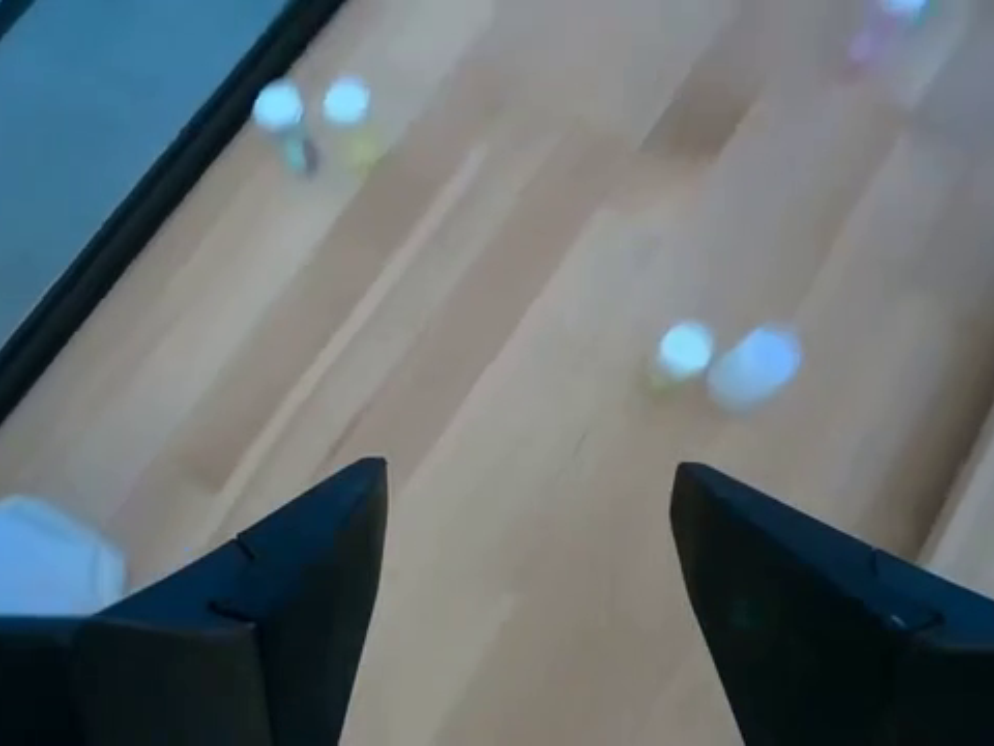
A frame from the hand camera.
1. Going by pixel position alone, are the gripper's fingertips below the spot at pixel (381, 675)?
Nope.
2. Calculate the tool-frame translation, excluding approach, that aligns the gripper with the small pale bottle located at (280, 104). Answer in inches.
To line the gripper up with the small pale bottle located at (280, 104) in its own frame, it should move 5.0 inches to the left and 2.9 inches up.
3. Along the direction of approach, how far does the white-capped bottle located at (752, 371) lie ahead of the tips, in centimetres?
24.2 centimetres or so.
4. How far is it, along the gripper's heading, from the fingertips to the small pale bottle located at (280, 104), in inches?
13.4 inches along the approach axis.
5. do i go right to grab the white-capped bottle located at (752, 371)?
yep
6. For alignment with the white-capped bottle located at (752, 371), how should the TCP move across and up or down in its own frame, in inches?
Move 5.5 inches to the right and 2.5 inches down.
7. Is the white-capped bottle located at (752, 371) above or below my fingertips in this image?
In the image, the white-capped bottle located at (752, 371) is above the fingertips.
